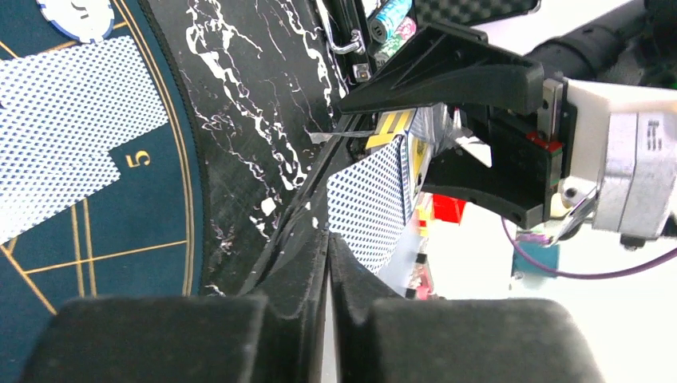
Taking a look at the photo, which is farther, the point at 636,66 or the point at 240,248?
the point at 240,248

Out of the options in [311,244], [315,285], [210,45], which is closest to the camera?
[315,285]

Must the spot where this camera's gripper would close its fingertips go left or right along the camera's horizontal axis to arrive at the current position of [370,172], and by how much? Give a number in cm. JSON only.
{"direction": "right", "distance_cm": 2.0}

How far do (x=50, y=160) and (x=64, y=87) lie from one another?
0.045 metres

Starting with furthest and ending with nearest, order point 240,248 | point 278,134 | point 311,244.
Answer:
point 278,134 → point 240,248 → point 311,244

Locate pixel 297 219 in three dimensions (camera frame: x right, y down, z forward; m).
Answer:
(-0.044, 0.031, 0.442)

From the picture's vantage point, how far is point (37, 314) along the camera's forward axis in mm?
203

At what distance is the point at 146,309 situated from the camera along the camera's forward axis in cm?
3.3

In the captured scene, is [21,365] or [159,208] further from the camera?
[159,208]

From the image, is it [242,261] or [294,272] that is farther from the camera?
[242,261]

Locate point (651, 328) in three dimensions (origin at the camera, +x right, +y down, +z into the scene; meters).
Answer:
(2.180, 0.911, 2.327)

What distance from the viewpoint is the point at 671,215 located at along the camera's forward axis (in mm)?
140

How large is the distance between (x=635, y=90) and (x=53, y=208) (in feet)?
1.022

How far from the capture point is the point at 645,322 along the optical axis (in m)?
2.349

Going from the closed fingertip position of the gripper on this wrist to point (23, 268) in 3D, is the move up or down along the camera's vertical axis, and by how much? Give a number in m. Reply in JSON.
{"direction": "down", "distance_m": 0.025}

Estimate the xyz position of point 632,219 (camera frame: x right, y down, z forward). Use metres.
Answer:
(0.126, 0.011, 0.143)

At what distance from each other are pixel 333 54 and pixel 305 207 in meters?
0.213

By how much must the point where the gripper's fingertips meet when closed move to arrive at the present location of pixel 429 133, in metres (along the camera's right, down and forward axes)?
(0.069, -0.060, 0.087)

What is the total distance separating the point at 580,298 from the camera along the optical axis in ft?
8.293

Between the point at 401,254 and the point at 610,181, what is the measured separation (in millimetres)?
695

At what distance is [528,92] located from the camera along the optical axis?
6.20 inches

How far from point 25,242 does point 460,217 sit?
97.2cm

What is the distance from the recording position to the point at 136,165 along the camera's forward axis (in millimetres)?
247

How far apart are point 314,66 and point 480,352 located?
44.8cm

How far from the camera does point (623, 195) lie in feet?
0.452

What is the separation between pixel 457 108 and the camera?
0.250 metres

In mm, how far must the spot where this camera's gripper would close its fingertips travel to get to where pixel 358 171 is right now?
32
